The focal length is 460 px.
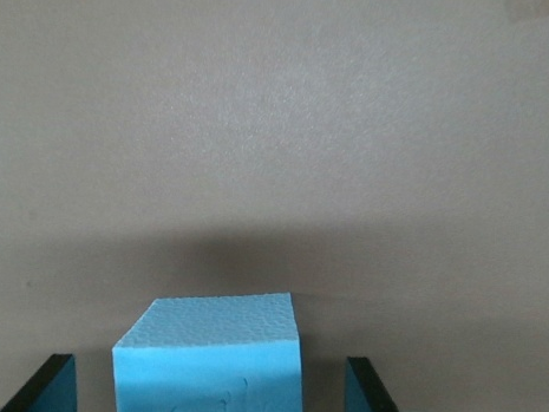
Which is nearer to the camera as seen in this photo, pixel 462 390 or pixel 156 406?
pixel 156 406

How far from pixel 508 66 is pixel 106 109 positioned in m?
0.16

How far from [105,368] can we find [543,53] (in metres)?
0.22

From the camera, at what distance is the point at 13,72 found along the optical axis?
0.18 meters

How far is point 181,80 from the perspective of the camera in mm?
185

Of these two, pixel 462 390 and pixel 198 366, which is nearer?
pixel 198 366

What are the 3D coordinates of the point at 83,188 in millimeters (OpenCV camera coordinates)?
(-81, -8, 188)

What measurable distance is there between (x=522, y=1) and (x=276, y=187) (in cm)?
12.2

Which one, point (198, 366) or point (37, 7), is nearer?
point (198, 366)

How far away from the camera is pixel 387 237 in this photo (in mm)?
193

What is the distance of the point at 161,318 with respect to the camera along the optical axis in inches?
6.51

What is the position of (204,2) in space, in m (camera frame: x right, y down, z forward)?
(-0.029, -0.083, 0.183)

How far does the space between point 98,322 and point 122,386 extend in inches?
2.63

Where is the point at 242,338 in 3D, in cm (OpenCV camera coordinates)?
(-1.0, 4.0, 14.0)

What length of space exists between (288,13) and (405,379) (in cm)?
16.0

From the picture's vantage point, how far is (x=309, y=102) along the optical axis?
0.19 m

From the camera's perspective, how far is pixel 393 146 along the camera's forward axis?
0.622 ft

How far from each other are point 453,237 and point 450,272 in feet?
0.05

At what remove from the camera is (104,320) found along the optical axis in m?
0.19

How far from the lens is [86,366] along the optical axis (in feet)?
0.64

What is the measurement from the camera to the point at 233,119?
0.19 m
